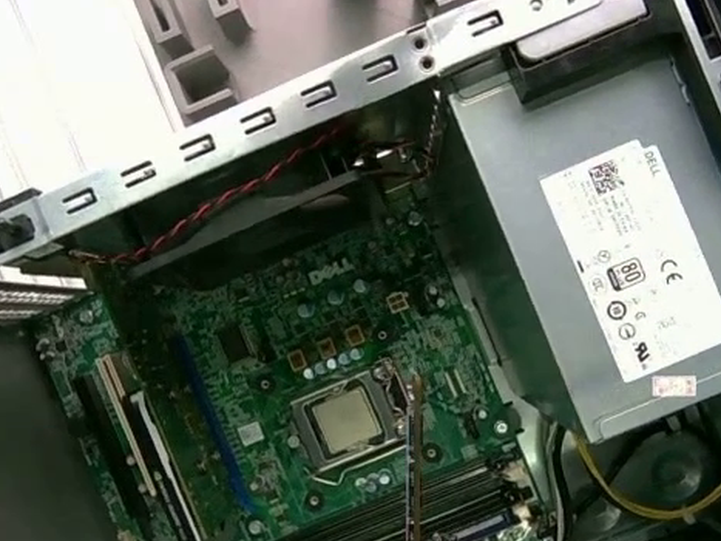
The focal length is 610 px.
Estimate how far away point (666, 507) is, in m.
0.366
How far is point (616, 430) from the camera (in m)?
0.215
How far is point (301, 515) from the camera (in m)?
0.363
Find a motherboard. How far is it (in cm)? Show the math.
Location: (233, 410)
Edges: (95, 480), (488, 370)
Apparent span = √((488 − 95)² + (480 − 370)²) = 408 px
Real span ≈ 24.3 cm
Depth = focal length × real span ÷ apparent span = 610 × 24.3 ÷ 408 = 36.3 cm
